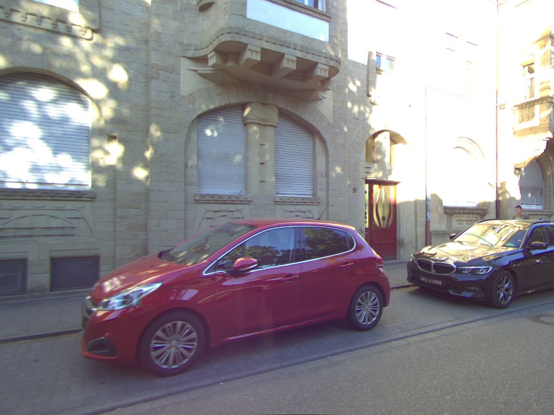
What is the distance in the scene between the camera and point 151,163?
6547mm

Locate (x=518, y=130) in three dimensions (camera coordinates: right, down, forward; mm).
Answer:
(8754, -2676, 11792)

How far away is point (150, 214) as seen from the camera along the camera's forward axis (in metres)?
6.50

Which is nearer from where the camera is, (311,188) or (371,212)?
(311,188)

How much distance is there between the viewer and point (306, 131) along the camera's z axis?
845 cm

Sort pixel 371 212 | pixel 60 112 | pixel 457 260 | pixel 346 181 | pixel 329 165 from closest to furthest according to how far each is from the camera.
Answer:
pixel 457 260, pixel 60 112, pixel 329 165, pixel 346 181, pixel 371 212

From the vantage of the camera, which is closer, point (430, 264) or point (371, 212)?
point (430, 264)

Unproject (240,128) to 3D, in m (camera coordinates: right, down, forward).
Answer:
(-0.79, -1.67, 7.61)

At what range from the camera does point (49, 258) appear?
20.5ft

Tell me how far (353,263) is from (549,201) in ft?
44.4

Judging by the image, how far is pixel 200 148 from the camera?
7262mm

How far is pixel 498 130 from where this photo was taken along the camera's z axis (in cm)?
1190

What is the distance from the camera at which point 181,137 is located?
22.6 ft

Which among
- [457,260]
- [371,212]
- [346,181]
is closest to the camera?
[457,260]

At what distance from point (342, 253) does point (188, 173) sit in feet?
12.5

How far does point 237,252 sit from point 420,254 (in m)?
4.08

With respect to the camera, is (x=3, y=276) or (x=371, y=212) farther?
(x=371, y=212)

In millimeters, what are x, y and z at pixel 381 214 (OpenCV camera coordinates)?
(3187, 215, 10147)

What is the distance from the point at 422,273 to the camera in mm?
6132

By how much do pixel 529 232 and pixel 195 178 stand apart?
6760 millimetres

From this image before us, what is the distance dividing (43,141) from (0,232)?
163cm

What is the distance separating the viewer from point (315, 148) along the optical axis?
27.4 ft

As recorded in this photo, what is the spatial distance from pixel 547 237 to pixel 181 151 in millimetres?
7574
